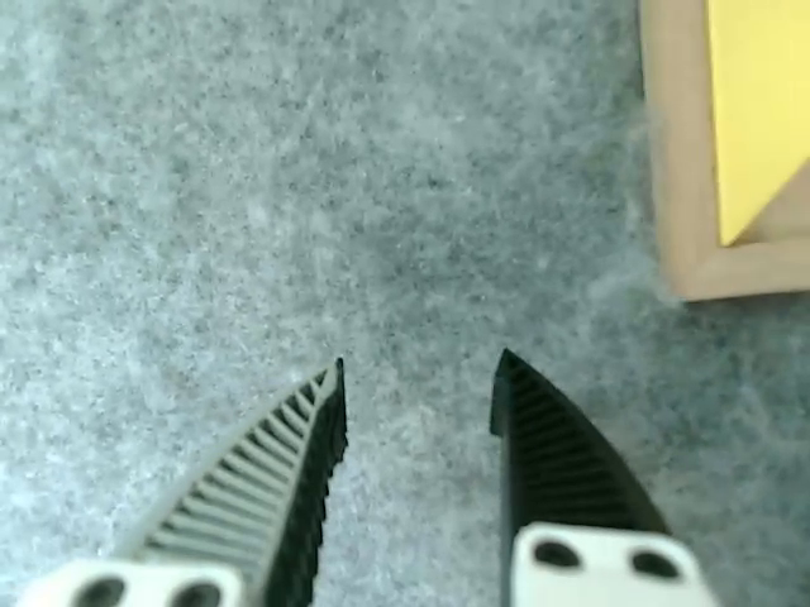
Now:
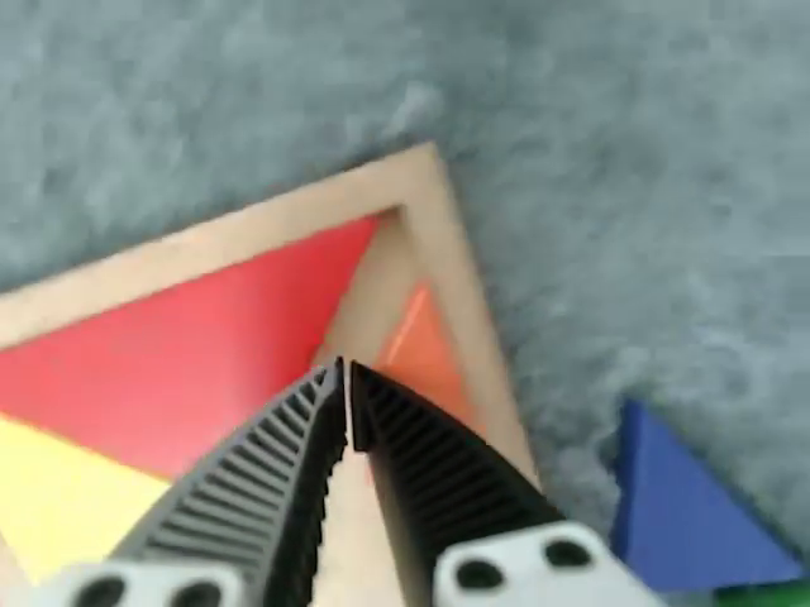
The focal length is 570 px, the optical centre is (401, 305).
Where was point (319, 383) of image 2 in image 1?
on the gripper
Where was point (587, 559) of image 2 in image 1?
on the gripper
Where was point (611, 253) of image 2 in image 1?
out of view
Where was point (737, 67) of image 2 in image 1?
out of view
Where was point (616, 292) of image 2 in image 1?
out of view
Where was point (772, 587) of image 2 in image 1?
out of view
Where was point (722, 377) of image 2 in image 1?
out of view
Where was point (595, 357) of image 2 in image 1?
out of view
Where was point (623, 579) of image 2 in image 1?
on the gripper
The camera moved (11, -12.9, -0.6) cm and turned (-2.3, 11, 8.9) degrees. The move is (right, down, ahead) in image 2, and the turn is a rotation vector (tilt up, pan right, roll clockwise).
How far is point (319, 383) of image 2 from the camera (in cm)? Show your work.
Match in image 1: it moves with the camera, so can't triangulate
Estimated depth ≈ 11.6 cm
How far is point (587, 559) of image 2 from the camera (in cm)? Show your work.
Match in image 1: it moves with the camera, so can't triangulate
Estimated depth ≈ 7.3 cm
